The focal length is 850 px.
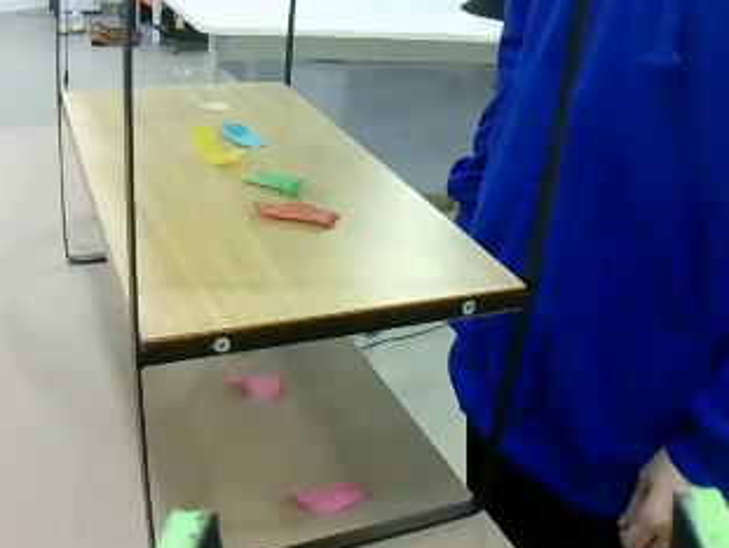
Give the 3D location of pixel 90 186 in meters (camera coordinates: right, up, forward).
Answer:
(-0.171, 0.054, 0.504)

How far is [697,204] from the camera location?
529 millimetres

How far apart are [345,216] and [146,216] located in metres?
0.116

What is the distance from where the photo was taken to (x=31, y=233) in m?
0.794

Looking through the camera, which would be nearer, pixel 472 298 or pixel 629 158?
pixel 472 298

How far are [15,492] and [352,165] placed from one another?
0.311 metres

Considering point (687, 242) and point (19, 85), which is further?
point (19, 85)

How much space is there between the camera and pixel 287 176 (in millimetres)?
545

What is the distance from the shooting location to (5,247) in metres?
0.759

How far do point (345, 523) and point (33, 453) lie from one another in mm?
211

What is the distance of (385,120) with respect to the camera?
12.073ft

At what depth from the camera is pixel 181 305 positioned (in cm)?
38.8

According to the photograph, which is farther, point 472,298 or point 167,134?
point 167,134

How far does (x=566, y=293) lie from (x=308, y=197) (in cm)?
21.6

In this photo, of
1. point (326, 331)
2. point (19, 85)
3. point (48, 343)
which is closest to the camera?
point (326, 331)

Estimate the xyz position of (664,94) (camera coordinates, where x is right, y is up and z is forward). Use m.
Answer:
(0.194, 0.117, 0.516)

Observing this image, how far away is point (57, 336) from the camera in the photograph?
25.28 inches

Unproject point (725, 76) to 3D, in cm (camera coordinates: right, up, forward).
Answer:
(22.4, 12.5, 48.3)

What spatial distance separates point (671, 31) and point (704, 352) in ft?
0.741

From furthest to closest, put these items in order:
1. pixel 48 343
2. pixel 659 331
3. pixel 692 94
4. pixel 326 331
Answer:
pixel 48 343, pixel 659 331, pixel 692 94, pixel 326 331

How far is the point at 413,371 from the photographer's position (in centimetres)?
226.8

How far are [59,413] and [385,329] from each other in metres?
0.278

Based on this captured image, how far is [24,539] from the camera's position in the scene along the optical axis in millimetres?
452
